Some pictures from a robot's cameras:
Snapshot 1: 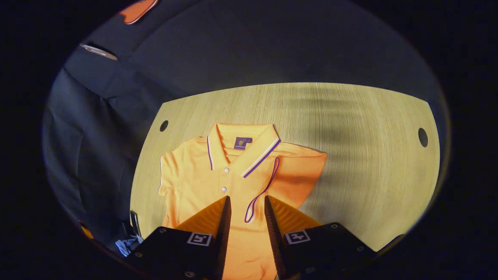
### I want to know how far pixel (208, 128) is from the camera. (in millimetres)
357 millimeters or so.

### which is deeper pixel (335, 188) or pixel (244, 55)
Pixel (244, 55), by depth.

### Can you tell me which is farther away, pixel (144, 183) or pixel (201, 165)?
Pixel (144, 183), it's more distant.

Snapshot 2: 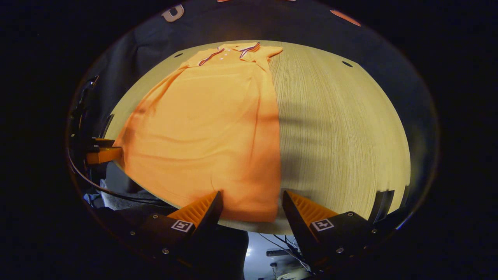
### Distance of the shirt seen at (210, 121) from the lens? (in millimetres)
It's about 179 millimeters away.

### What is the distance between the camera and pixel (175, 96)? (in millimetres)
Maybe 212 millimeters.

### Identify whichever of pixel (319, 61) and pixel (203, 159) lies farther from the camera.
Pixel (319, 61) is further away.

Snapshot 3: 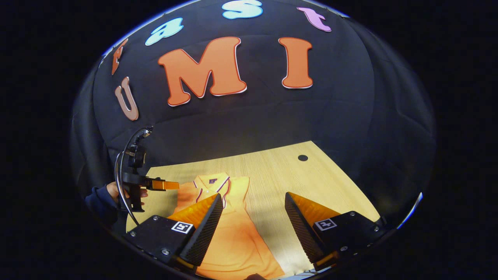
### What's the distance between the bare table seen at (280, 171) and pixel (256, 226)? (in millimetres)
approx 291 millimeters

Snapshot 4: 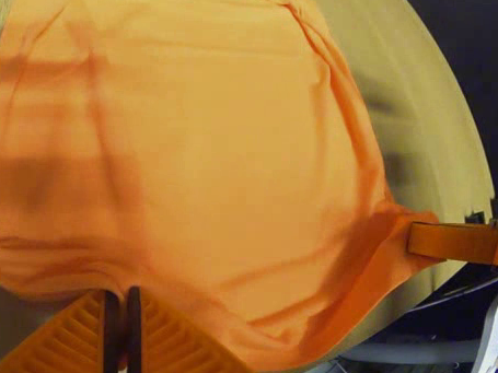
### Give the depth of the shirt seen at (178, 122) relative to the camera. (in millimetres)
I'd say 227 millimeters.

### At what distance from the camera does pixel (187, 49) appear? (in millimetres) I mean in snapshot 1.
I'd say 217 millimeters.

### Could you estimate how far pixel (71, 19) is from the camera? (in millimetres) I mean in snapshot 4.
I'd say 203 millimeters.

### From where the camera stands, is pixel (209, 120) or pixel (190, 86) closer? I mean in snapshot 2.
The nearer one is pixel (209, 120).

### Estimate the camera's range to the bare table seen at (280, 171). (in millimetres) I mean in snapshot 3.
It's roughly 528 millimeters from the lens.

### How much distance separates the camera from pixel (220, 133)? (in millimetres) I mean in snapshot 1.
Roughly 326 millimeters from the viewpoint.

